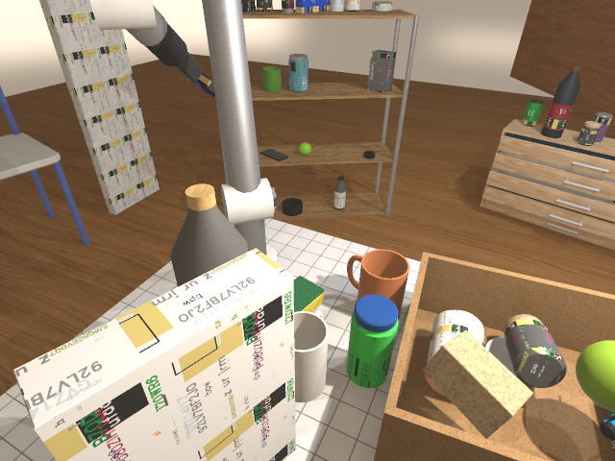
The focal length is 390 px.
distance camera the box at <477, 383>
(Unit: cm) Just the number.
43.3

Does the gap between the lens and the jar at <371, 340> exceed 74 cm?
no

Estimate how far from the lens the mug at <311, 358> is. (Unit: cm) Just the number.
49.7

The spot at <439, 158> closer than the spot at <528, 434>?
no

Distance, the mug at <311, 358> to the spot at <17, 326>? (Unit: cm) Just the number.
146.0

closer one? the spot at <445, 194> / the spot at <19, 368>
spot at <19, 368>

